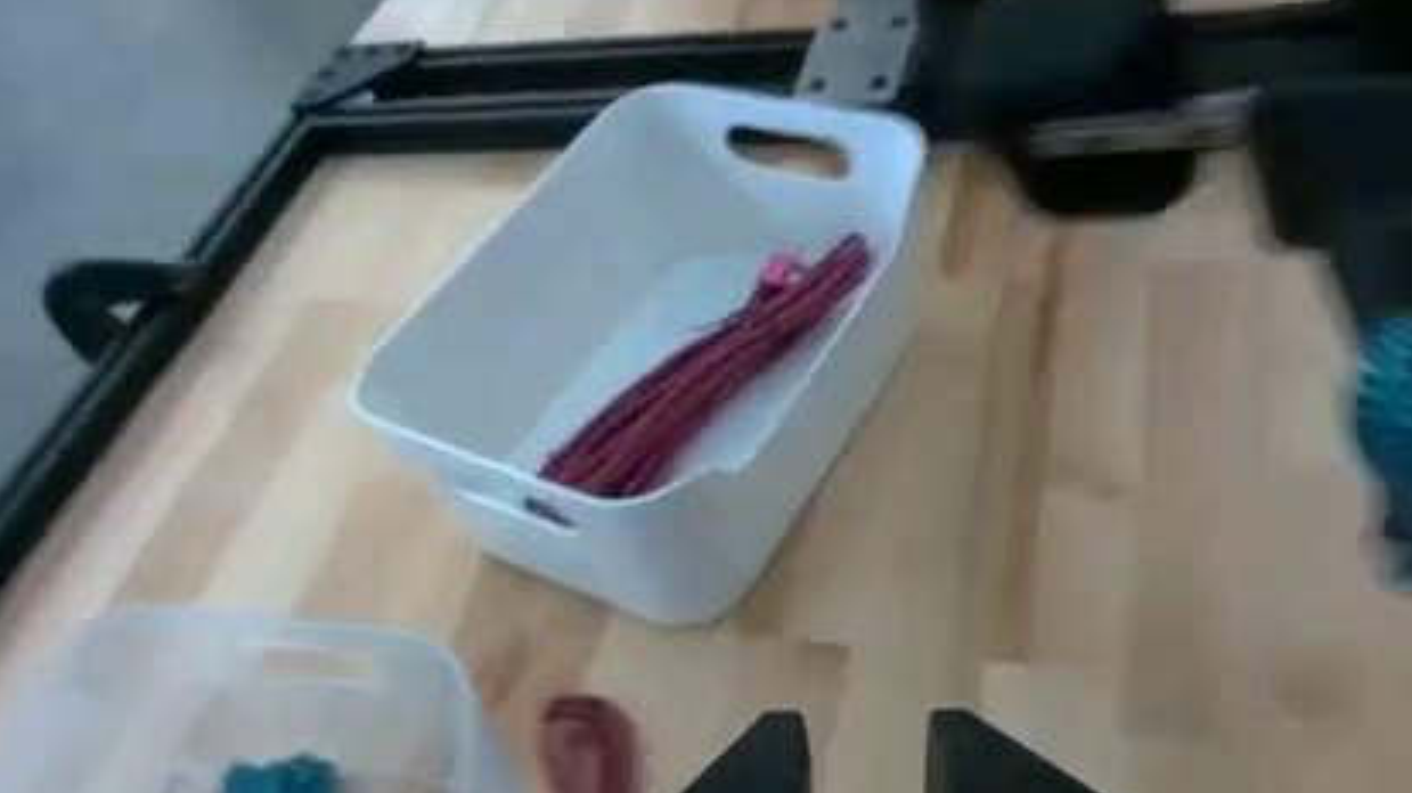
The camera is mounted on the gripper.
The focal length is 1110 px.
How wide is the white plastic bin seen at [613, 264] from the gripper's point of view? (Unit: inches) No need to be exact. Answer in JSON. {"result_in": 6}
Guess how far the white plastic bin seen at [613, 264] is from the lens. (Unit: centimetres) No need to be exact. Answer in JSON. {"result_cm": 47}
